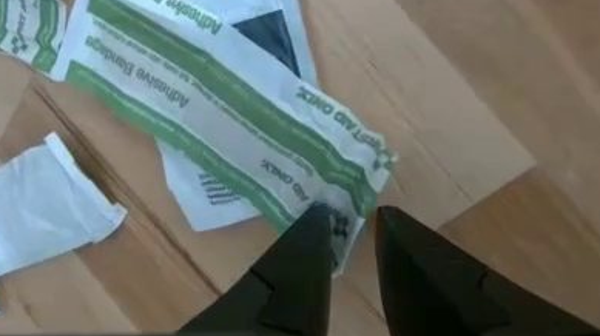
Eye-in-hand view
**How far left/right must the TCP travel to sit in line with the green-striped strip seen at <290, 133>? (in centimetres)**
Probably 1.5 centimeters to the left.

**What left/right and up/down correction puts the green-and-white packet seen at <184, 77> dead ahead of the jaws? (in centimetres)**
You'd go 4.0 centimeters to the left and 2.8 centimeters up.

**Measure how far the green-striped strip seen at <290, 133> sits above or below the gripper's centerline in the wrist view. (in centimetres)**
You need 1.9 centimeters up.

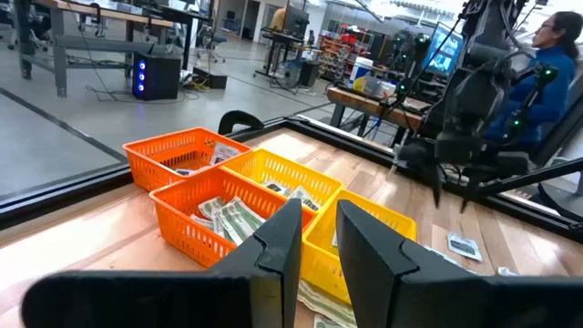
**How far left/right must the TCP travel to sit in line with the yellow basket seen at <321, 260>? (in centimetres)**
Probably 1.7 centimeters to the right.

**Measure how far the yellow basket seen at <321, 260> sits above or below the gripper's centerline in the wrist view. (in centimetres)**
You need 13.6 centimeters down.

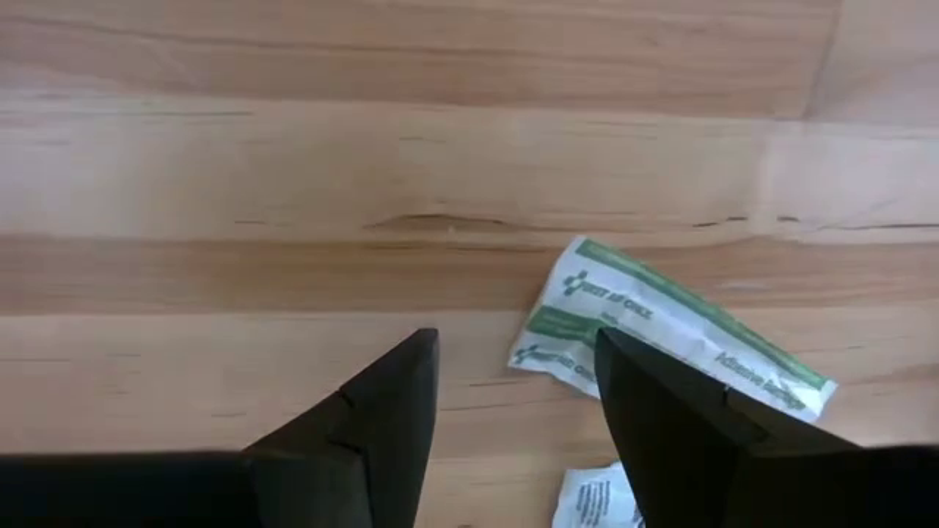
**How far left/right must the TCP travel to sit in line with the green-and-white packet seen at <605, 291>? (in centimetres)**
Probably 1.8 centimeters to the right.

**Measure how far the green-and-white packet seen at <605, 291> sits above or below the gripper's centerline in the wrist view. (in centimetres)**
You need 1.3 centimeters up.

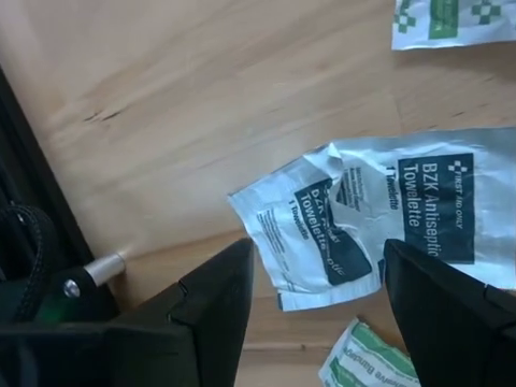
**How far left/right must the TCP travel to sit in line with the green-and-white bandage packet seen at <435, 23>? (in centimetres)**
Probably 3.0 centimeters to the right.

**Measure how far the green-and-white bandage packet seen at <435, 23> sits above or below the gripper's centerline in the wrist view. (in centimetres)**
You need 6.7 centimeters up.

